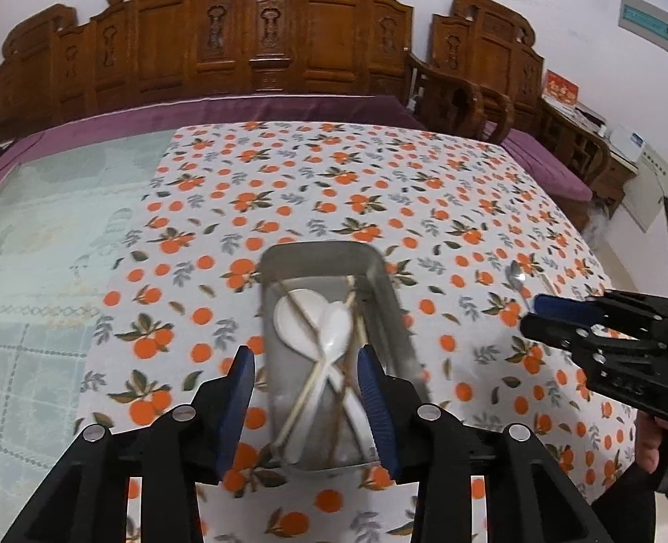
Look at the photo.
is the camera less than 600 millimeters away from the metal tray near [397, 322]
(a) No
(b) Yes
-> b
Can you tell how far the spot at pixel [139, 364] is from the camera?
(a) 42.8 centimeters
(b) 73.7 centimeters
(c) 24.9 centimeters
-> c
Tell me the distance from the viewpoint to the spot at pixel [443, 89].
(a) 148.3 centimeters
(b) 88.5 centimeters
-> b
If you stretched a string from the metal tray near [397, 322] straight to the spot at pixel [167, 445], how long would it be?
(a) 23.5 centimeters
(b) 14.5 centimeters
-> a
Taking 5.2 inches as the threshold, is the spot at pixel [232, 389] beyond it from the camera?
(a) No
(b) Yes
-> a
